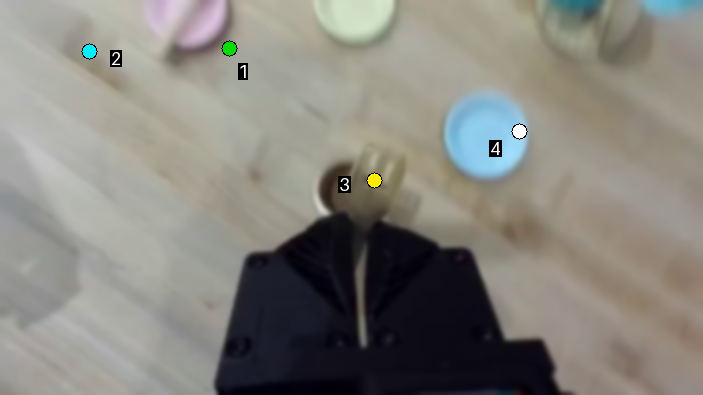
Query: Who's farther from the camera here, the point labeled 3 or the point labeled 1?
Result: The point labeled 1.
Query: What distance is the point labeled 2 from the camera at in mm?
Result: Approximately 405 millimeters.
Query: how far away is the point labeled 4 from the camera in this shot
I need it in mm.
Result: Approximately 386 millimeters.
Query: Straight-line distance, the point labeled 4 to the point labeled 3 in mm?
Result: Approximately 246 millimeters.
